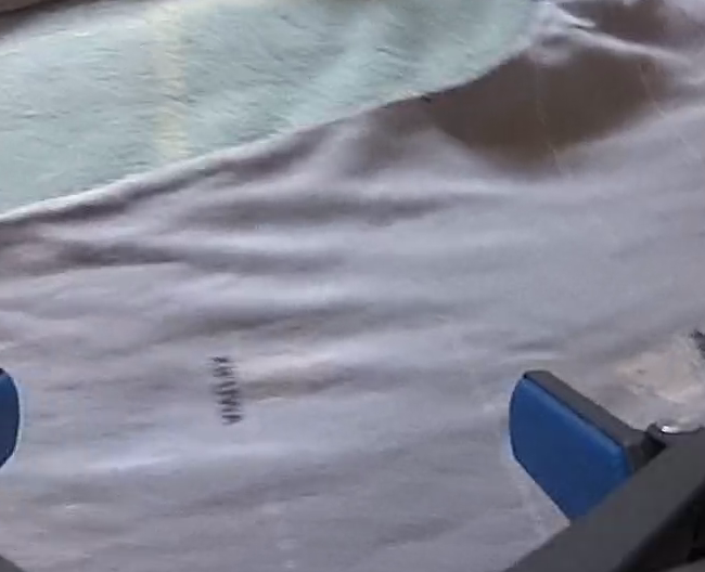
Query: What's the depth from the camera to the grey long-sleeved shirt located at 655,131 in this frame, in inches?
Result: 10 inches or so.
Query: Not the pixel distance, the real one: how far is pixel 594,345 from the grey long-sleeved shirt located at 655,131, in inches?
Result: Roughly 4 inches in a straight line.
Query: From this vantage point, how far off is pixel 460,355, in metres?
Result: Around 0.19 metres.
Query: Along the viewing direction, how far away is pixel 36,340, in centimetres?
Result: 19 centimetres, roughly.
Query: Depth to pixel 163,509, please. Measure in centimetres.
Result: 16 centimetres, roughly.
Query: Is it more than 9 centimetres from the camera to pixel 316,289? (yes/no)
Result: Yes
